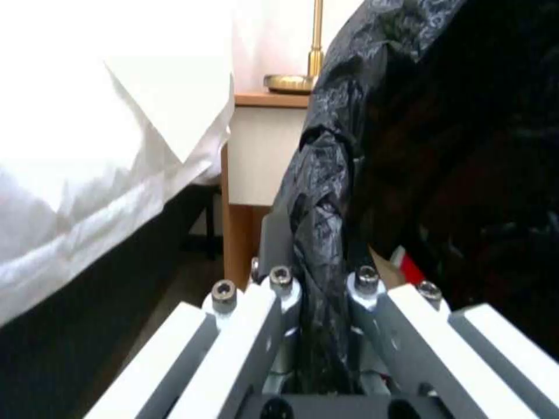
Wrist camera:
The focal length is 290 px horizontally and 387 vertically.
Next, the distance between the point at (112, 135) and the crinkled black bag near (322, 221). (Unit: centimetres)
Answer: That's roughly 25.9 cm.
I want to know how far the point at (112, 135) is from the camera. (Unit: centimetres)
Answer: 27.6 cm, roughly.
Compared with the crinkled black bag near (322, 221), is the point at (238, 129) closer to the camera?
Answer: no
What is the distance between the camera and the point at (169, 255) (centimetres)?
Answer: Roughly 57.3 cm from the viewpoint.
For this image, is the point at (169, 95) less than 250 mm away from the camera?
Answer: no
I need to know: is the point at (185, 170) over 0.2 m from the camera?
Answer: yes
